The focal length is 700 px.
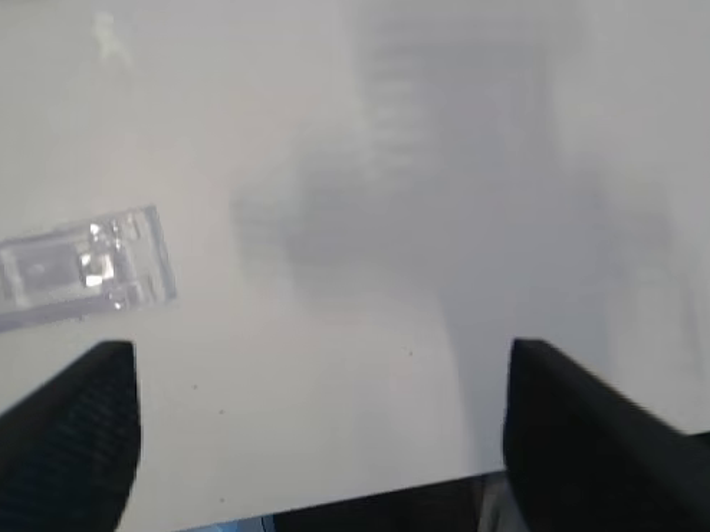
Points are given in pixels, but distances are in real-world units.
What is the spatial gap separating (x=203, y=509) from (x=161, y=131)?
15.2cm

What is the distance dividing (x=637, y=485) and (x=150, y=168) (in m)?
0.222

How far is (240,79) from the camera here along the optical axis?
0.261 metres

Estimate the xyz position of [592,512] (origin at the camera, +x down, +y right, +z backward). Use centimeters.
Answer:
(3.1, 3.0, -9.2)

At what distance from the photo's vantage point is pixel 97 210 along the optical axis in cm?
26.3

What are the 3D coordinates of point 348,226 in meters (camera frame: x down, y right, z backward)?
(-0.016, -0.003, -0.275)

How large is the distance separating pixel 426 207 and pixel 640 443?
0.643ft

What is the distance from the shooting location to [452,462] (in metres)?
0.296

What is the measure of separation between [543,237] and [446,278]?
42 millimetres

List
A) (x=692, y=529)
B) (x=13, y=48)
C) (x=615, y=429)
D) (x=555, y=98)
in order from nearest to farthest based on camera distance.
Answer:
(x=692, y=529) < (x=615, y=429) < (x=13, y=48) < (x=555, y=98)

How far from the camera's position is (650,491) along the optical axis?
0.252ft

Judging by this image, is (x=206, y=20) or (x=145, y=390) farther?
(x=145, y=390)

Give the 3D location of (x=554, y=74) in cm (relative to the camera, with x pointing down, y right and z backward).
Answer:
(-7.4, 7.7, -27.3)

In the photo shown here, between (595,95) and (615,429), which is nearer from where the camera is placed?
(615,429)

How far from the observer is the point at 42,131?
0.841ft

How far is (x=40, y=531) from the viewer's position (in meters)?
0.083

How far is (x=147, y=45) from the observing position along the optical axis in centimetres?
25.5

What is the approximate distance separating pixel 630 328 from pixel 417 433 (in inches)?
3.81

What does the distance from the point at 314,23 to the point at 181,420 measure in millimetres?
163

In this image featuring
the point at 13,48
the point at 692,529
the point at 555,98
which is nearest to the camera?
the point at 692,529

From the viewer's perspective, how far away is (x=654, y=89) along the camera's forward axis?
10.97 inches

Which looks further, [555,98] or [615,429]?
[555,98]

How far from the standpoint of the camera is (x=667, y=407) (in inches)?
11.88
